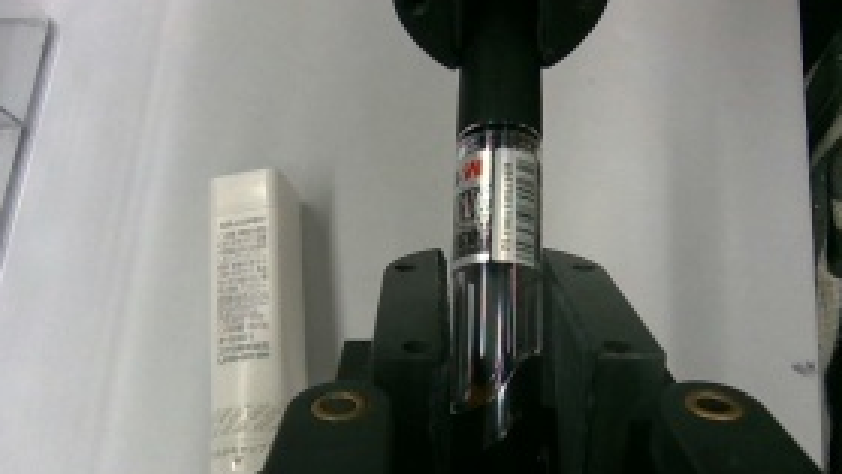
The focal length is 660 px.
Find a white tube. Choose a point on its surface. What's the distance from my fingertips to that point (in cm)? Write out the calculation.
Where the fingertips would meet: pixel (502, 347), depth ≈ 11.2 cm
White tube: pixel (258, 306), depth ≈ 16.1 cm
Forward = object depth − fingertip depth = 16.1 − 11.2 = 4.9 cm
Right of the fingertips ≈ -5.5 cm
Down from the fingertips ≈ -0.9 cm
Straight-line distance = √(forward² + right² + down²) = √(4.9² + (-5.5)² + (-0.9)²) = 7.4 cm
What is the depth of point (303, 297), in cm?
17.2
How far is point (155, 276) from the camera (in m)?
0.192
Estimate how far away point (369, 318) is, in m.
0.178
